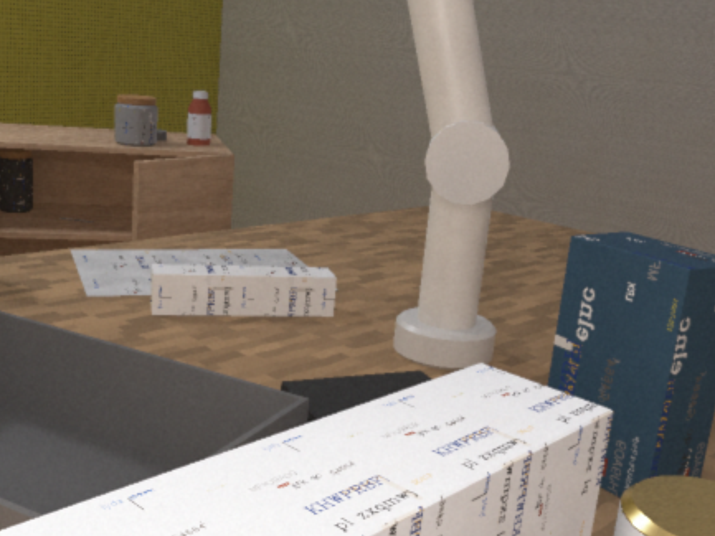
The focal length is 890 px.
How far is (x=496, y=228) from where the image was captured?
1.558 meters

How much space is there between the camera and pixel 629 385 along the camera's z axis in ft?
2.012

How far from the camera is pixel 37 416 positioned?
0.655m

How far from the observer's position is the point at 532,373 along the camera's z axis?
2.817 feet

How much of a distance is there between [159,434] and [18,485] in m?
0.098

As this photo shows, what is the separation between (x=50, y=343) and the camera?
25.17 inches

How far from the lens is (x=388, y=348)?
889 mm

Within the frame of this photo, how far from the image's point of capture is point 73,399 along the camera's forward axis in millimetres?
640

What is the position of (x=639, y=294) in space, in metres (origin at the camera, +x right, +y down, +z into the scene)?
(0.187, 0.018, 0.602)

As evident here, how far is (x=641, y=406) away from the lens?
1.991 feet

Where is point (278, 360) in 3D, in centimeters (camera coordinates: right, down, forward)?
(-7.4, 8.7, 82.8)

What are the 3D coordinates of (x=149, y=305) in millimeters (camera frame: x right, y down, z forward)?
(-225, 41, 952)

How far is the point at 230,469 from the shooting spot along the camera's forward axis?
0.260 meters
